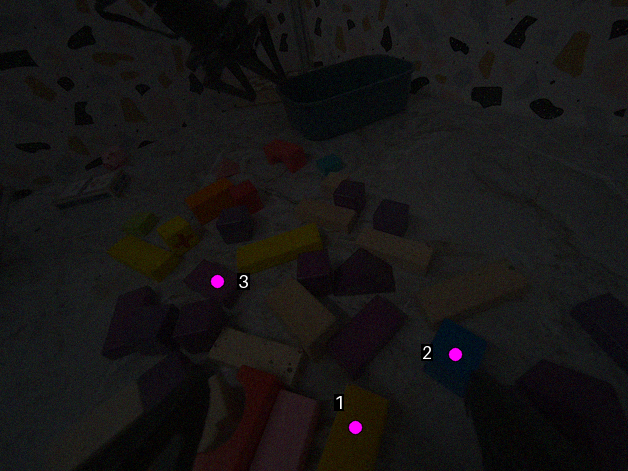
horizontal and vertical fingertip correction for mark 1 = 0.009m to the right; 0.085m down
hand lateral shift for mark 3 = 0.123m to the left
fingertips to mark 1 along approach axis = 0.034m
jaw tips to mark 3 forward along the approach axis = 0.150m
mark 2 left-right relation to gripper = Right
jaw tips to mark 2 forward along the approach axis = 0.059m
